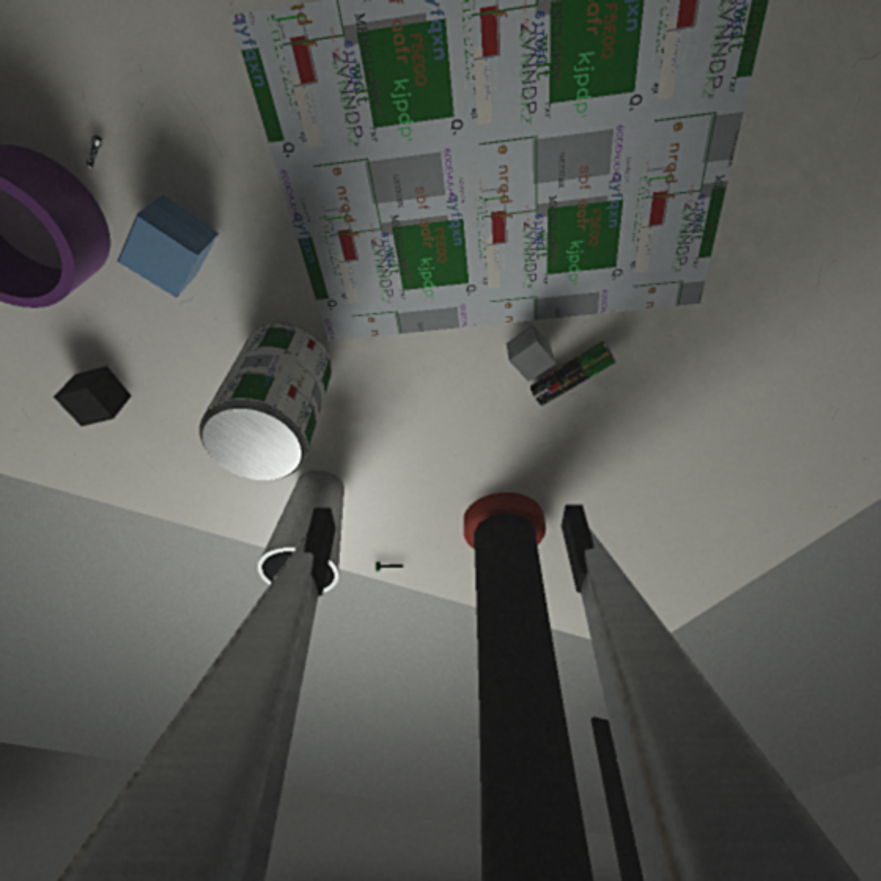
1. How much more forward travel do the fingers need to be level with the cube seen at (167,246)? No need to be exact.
24 cm
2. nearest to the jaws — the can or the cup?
The can
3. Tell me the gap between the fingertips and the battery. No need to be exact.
31 cm
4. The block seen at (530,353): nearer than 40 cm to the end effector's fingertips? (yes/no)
Yes
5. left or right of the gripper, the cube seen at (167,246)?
Left
